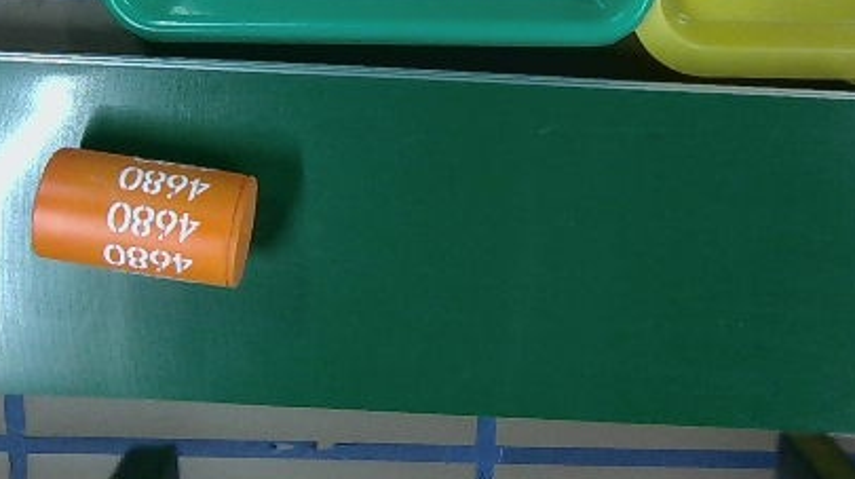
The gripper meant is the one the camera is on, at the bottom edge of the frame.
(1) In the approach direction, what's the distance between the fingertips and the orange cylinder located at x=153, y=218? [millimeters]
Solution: 230 millimeters
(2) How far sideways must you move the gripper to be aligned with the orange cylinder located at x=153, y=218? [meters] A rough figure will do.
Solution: left 0.11 meters
